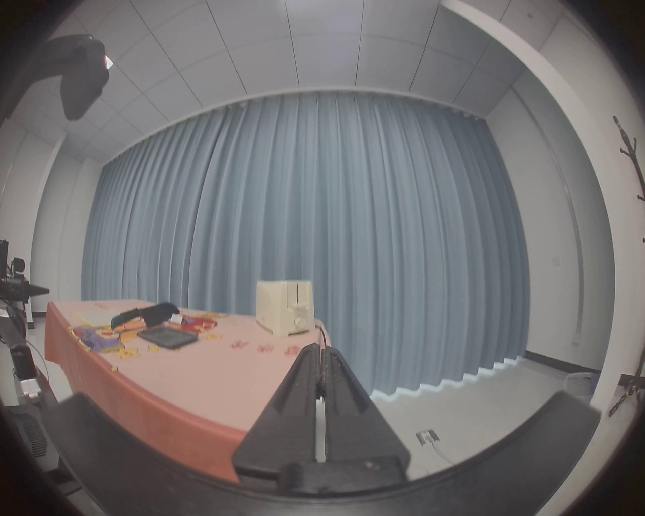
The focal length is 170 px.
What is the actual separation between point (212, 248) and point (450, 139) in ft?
8.190

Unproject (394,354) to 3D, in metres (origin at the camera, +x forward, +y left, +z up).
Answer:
(1.124, -0.530, -0.710)

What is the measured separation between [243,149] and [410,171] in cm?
151.2

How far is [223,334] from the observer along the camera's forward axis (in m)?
0.453

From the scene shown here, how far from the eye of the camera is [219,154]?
135.8cm

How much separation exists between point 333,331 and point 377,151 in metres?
1.512

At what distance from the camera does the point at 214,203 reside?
1331mm

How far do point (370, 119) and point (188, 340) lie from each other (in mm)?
2033

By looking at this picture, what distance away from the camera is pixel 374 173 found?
1314mm

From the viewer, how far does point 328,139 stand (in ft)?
4.486

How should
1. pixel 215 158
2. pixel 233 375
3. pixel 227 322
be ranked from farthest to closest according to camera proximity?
pixel 215 158 > pixel 227 322 > pixel 233 375

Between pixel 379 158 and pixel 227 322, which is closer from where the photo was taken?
pixel 227 322

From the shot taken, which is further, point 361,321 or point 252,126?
point 252,126

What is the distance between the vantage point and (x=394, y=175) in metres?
1.311

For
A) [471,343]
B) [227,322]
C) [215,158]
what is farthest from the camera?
[215,158]

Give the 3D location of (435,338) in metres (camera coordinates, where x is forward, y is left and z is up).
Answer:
(1.135, -0.876, -0.626)

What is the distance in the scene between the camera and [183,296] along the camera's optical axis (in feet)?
3.901

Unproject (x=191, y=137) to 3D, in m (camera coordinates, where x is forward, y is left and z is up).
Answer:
(1.444, 1.495, 1.368)

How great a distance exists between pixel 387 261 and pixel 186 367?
123.8 centimetres

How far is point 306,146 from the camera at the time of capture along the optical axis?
1371mm

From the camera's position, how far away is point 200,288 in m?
1.215

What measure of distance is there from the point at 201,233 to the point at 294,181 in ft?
2.875
